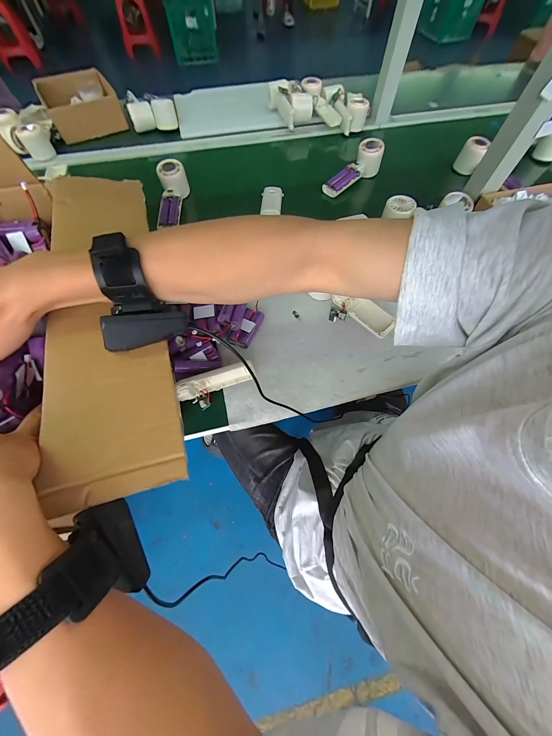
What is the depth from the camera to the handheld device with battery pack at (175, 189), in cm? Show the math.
Edge pixels: (172, 158), (174, 226)
Real size across the view ~ 14.6 cm
Size in pixels = sqrt((174 - 172)**2 + (226 - 158)**2) = 68 px
Focal length ~ 260 px
Depth = focal length * real size / size in pixels = 260 * 14.6 / 68 = 55.8 cm
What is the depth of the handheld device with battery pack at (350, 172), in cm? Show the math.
Edge pixels: (382, 140), (331, 198)
Real size across the view ~ 18.1 cm
Size in pixels = sqrt((382 - 331)**2 + (198 - 140)**2) = 77 px
Depth = focal length * real size / size in pixels = 260 * 18.1 / 77 = 61.1 cm
